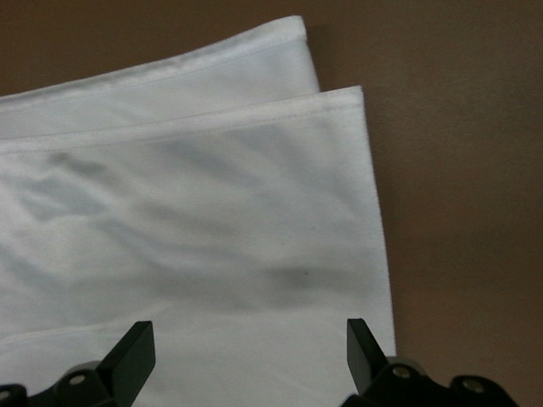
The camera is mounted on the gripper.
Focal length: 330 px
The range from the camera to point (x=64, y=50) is 0.201m.
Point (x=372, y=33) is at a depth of 0.178m.
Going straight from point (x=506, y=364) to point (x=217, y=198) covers 0.212m.
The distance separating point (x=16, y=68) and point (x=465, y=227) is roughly 0.295m.
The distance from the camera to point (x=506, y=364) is 0.208m.
